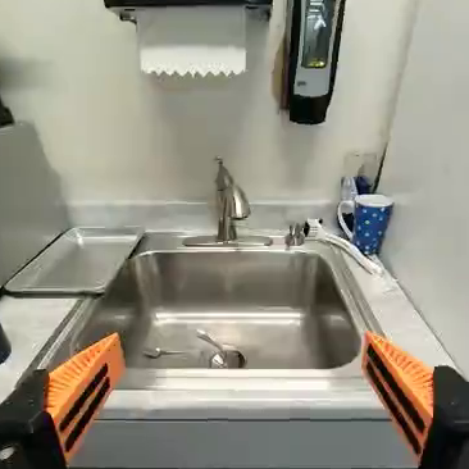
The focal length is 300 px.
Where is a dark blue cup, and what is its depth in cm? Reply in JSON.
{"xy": [372, 208], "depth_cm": 69.3}
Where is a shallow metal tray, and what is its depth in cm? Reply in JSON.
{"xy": [81, 262], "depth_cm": 75.8}
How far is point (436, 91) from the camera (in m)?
0.542
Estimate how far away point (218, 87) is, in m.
0.729
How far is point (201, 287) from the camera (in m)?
0.833
